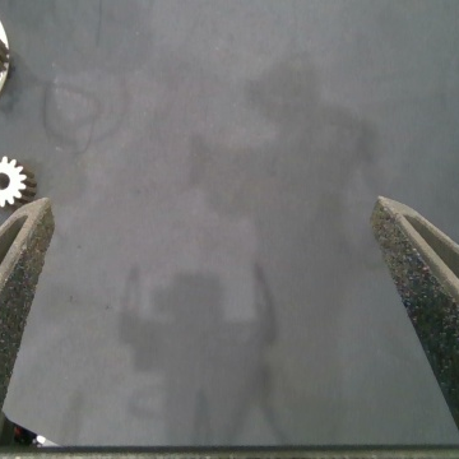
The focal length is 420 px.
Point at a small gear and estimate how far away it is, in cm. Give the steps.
Location: (8, 189)
Opposite edges: (7, 157), (7, 204)
Size in pixels = 204 - 157 = 47 px
True size ≈ 4.0 cm
Depth = focal length × true size / size in pixels = 420 × 4.0 / 47 = 35.7 cm
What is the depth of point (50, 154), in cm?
37.1
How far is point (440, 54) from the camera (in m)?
0.363
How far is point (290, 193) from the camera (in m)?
0.360
